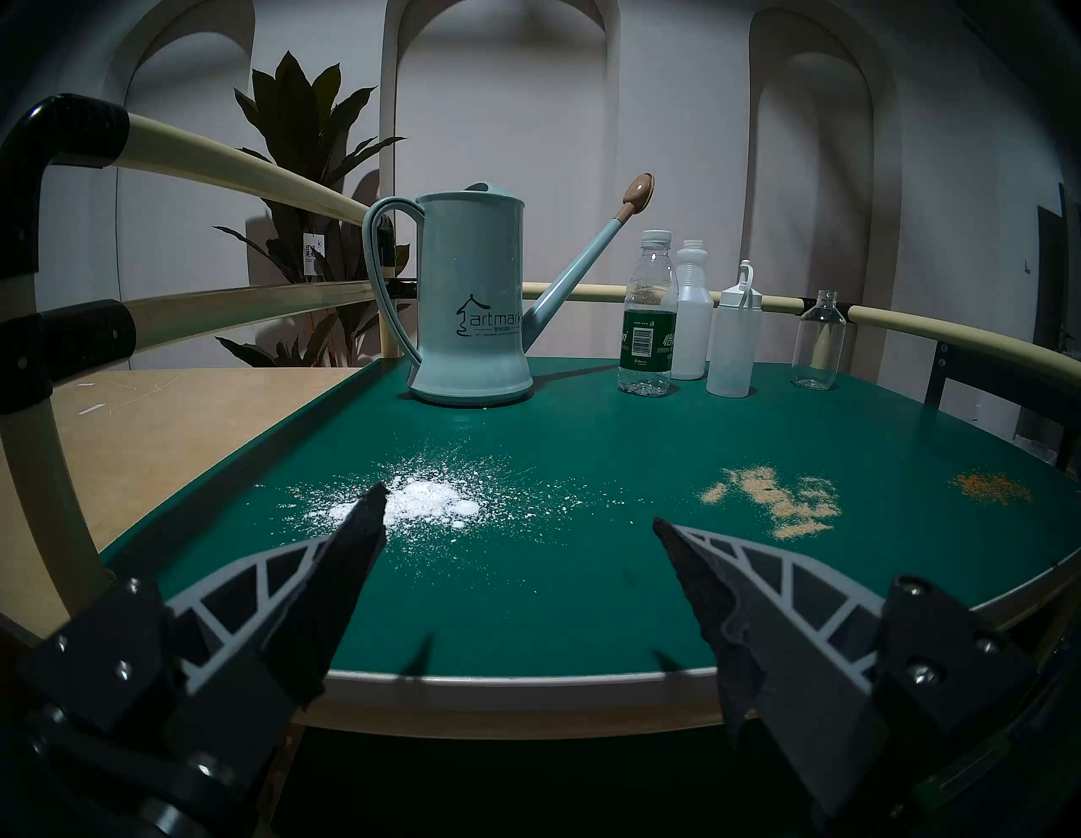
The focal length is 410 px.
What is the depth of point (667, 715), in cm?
13.8
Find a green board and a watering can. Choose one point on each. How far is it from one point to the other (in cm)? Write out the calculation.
Green board: at (553, 580), depth ≈ 18.2 cm
Watering can: at (474, 330), depth ≈ 40.5 cm
Offset across the image ≈ 17.3 cm
Depth offset = 40.5 − 18.2 = 22.3 cm
Straight-line distance = √(offset across the image² + depth offset²) = √(17.3² + 22.3²) = 28.2 cm
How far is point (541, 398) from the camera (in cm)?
46.4
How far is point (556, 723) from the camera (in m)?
0.136
